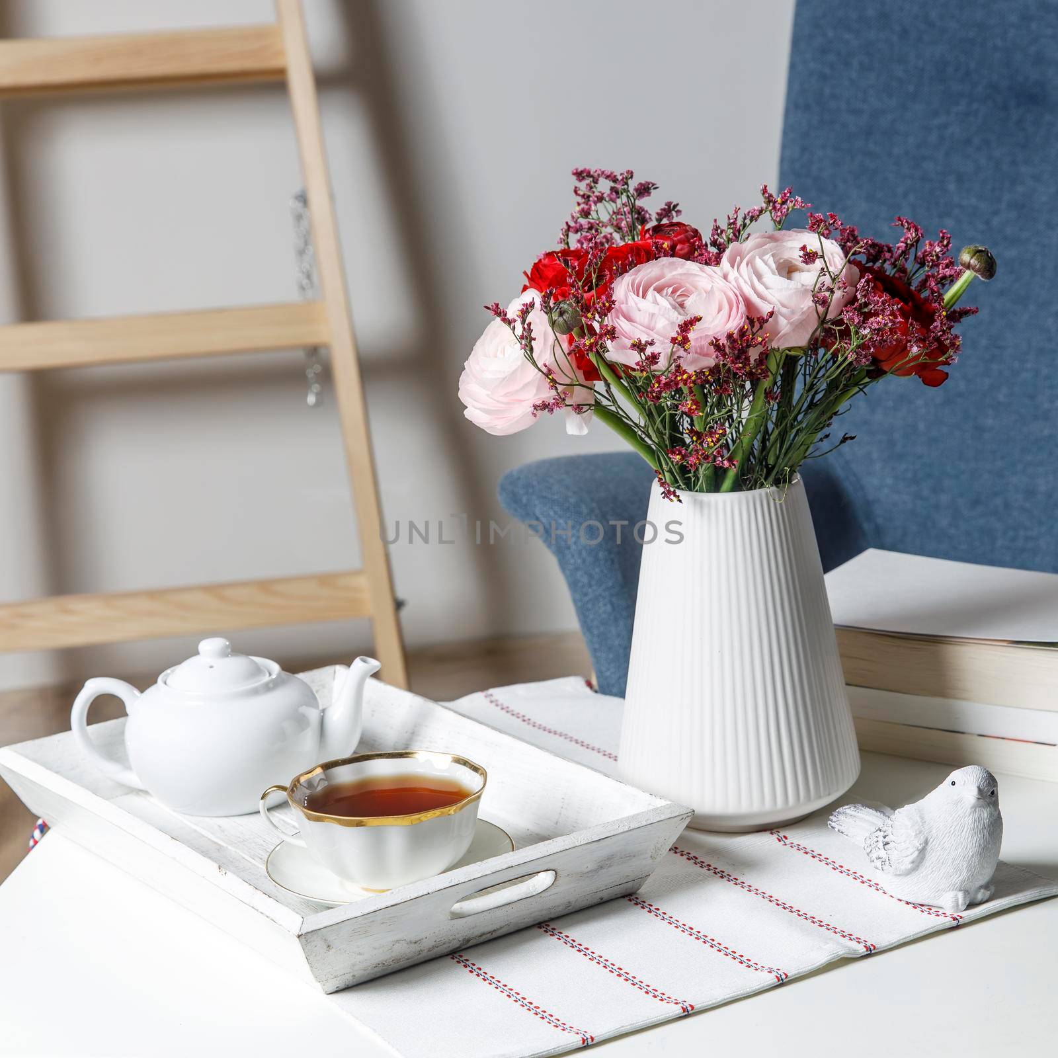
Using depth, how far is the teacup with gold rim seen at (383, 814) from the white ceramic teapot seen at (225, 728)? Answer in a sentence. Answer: distance from the teacup with gold rim seen at (383, 814) to the white ceramic teapot seen at (225, 728) is roughly 0.121 m
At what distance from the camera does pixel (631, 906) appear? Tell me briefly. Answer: Pixel (631, 906) has a depth from the camera of 0.964 m.
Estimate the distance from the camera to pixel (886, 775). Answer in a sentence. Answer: Relative to the camera, pixel (886, 775) sits at a depth of 1.141 m.
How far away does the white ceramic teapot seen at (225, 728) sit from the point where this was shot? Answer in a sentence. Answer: The photo places the white ceramic teapot seen at (225, 728) at a depth of 1.007 m.
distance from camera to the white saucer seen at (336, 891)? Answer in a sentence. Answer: The distance from the camera to the white saucer seen at (336, 891) is 0.931 m.
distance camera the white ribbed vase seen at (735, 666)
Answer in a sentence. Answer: From the lens, the white ribbed vase seen at (735, 666) is about 1.005 m away.
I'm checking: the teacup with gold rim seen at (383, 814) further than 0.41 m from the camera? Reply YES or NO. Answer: YES
